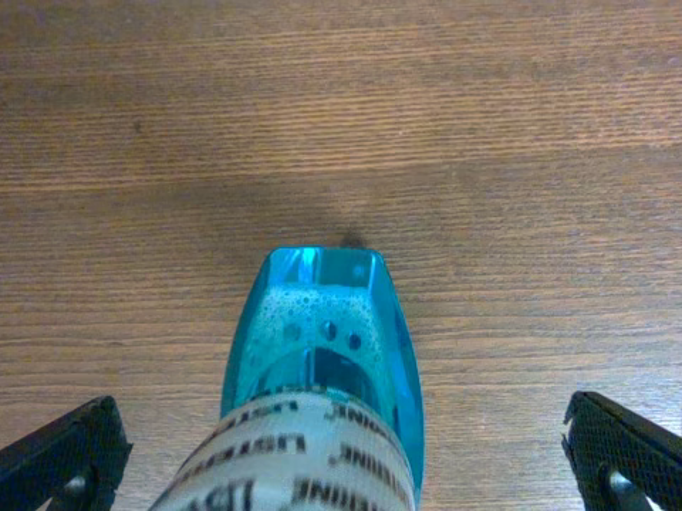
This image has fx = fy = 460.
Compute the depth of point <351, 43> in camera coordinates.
22.0 cm

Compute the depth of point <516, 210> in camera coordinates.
20.8 cm

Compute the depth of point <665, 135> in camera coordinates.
20.2 cm

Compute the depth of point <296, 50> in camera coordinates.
22.3 cm

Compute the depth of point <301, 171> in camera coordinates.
22.2 cm

